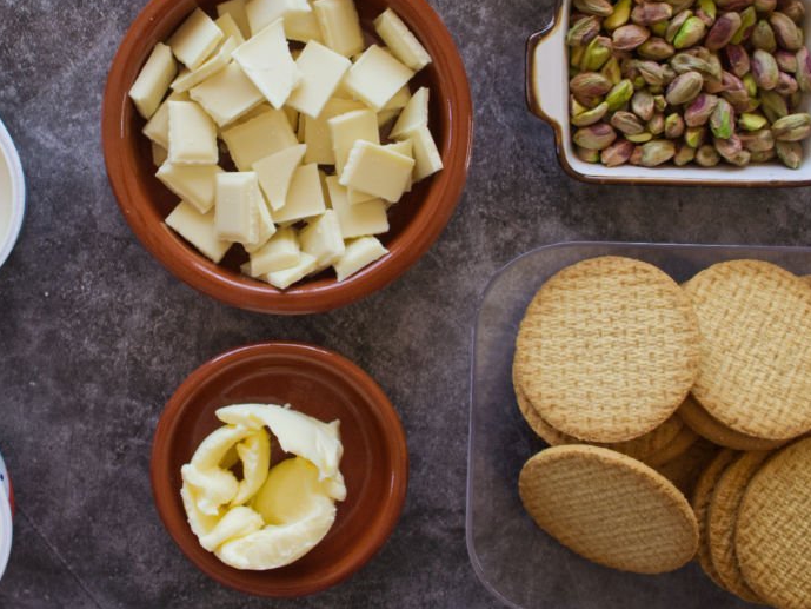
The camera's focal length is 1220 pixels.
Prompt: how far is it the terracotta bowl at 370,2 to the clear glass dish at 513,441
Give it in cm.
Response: 16.9 cm

